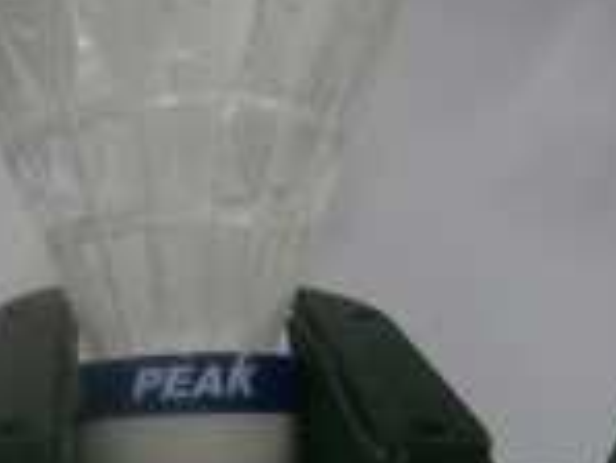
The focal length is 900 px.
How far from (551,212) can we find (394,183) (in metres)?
0.053

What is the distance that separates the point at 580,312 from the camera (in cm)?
27.5

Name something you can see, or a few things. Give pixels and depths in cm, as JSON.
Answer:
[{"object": "white feather shuttlecock", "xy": [171, 105], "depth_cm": 7.7}]

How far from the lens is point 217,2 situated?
0.250ft

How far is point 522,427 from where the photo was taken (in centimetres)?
24.8

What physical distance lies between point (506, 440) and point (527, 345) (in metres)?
0.029

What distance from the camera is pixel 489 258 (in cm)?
26.8

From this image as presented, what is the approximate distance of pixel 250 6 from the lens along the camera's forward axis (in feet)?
0.254

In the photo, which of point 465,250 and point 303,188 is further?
point 465,250

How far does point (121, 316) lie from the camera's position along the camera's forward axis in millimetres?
80

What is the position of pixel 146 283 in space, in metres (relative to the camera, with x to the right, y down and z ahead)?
(-0.014, 0.005, 0.079)

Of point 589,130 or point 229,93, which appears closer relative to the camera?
point 229,93

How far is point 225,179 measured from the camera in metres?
0.079

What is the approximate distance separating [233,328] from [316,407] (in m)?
0.013

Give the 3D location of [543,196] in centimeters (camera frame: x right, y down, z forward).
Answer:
(6.6, -0.9, 28.8)

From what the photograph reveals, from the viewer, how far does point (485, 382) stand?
0.249m

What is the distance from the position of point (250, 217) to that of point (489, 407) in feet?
0.589
